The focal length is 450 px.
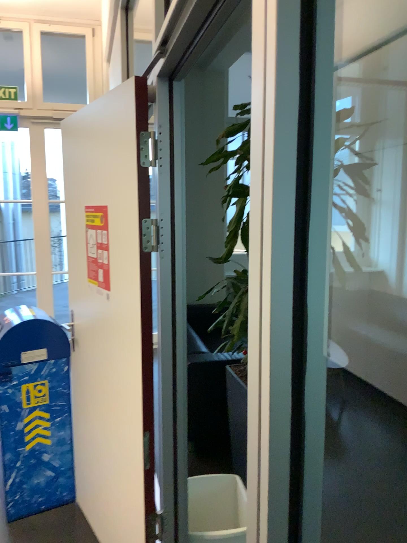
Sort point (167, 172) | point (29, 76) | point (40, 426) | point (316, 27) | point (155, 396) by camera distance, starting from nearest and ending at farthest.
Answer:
point (316, 27) → point (167, 172) → point (155, 396) → point (40, 426) → point (29, 76)

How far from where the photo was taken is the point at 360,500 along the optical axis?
257 cm

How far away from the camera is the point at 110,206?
175 centimetres

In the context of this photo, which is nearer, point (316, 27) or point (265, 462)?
point (316, 27)

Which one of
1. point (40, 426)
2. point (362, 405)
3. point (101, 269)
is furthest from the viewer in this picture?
point (362, 405)

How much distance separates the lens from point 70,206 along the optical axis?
2.22 m

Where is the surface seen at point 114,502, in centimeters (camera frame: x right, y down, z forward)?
(-38, 101, 192)

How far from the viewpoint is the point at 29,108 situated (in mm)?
4641

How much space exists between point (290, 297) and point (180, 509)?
1.49 m

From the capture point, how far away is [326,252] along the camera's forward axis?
65 cm

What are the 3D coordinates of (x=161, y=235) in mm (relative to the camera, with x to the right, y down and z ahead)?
(-148, -107, 1605)

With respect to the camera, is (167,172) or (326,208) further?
(167,172)

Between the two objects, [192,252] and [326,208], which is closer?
[326,208]

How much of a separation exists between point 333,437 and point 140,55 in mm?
3144

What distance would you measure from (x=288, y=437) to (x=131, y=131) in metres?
1.25

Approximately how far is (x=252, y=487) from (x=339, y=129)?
212 cm

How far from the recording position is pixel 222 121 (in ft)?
14.5

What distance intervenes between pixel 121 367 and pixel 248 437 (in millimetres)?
1172

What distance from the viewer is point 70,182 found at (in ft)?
7.22

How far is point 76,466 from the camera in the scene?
2451mm

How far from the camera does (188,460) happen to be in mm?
3064

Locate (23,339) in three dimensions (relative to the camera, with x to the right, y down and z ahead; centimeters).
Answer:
(-92, 38, 232)

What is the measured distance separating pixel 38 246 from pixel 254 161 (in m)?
4.61
